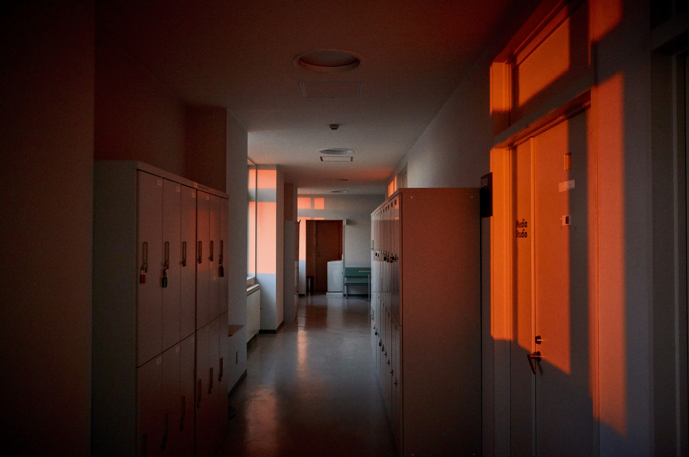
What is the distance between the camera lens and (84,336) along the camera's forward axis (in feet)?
6.97

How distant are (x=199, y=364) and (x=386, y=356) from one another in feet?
6.48

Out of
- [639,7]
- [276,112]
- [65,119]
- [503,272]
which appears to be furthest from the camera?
[276,112]

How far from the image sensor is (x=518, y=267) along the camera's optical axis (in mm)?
2830

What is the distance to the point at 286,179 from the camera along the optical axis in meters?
9.98

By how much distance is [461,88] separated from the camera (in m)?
3.75

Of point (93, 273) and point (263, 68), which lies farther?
point (263, 68)

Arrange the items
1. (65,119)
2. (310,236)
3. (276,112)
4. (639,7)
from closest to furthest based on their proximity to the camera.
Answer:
(639,7) → (65,119) → (276,112) → (310,236)

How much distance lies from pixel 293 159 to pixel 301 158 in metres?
0.18

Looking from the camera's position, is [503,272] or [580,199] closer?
[580,199]

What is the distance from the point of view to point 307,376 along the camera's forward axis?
5438 mm

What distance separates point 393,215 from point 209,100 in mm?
2445

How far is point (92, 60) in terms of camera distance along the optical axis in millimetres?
2205

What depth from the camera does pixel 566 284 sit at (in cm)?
220

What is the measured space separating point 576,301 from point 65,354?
8.65ft

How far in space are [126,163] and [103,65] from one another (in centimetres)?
129

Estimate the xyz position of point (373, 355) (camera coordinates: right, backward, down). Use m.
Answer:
(0.45, -6.01, 1.93)

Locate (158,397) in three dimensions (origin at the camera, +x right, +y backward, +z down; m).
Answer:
(-1.16, -2.46, 1.06)

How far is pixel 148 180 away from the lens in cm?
236

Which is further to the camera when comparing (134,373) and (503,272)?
(503,272)

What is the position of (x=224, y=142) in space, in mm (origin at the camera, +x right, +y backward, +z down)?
(-1416, -4672, -1022)

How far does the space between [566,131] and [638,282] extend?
1.01 meters

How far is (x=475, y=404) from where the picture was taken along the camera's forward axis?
319 centimetres
